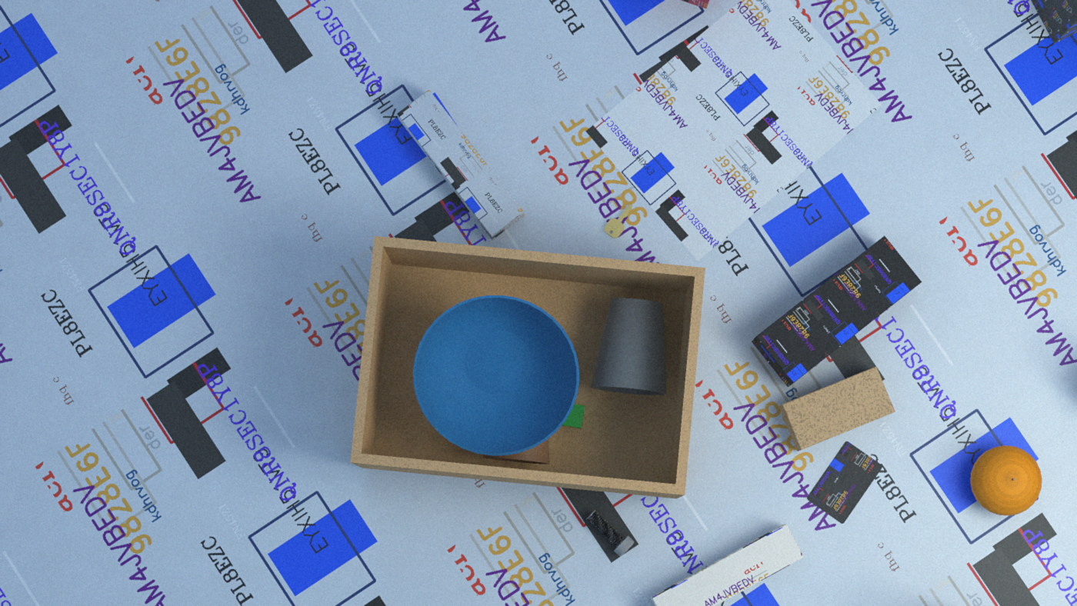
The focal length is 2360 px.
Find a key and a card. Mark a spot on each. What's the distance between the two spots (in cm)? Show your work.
Key: pixel (617, 224), depth ≈ 286.7 cm
Card: pixel (844, 482), depth ≈ 283.5 cm
Offset in the image plane ≈ 41.3 cm
Depth offset = 286.7 - 283.5 = 3.2 cm
Straight-line distance = sqrt(offset in the image plane^2 + depth offset^2) = sqrt(41.3^2 + 3.2^2) = 41.4 cm
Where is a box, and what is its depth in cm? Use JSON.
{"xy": [734, 571], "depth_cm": 278.5}
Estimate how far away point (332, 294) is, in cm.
286.3
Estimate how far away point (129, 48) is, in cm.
289.6
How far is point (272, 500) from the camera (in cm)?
283.6
